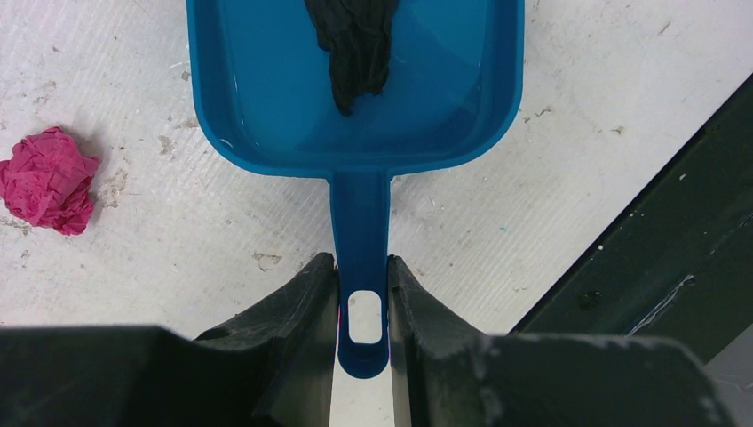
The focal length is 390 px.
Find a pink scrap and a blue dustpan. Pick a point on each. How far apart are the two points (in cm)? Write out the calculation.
Pink scrap: pixel (48, 173), depth ~ 15.3 cm
Blue dustpan: pixel (416, 129), depth ~ 15.8 cm
Gap in the image plane ~ 15.0 cm
Depth gap = 15.8 - 15.3 = 0.5 cm
Total distance = sqrt(gap in the image plane**2 + depth gap**2) = sqrt(15.0**2 + 0.5**2) = 15.0 cm
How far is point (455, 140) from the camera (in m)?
0.157
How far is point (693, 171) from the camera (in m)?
0.213
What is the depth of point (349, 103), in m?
0.153
